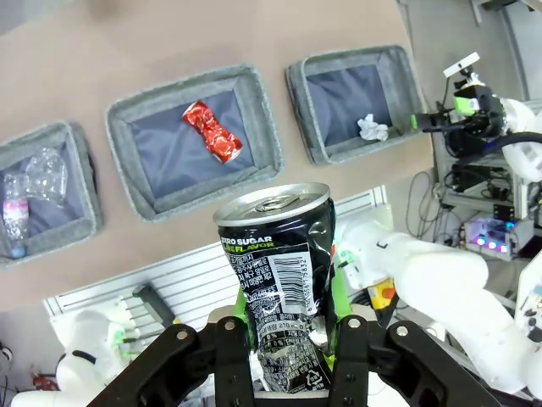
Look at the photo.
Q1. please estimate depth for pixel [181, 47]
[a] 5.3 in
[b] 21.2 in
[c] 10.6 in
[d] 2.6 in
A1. b

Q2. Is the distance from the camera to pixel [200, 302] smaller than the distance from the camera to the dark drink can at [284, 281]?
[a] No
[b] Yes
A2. a

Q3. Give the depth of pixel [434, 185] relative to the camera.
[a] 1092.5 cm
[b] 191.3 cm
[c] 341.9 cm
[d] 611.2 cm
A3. b

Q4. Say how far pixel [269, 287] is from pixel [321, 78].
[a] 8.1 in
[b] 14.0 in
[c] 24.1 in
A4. c

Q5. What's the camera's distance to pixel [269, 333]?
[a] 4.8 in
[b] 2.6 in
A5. a

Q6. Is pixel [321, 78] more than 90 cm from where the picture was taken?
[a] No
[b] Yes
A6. a

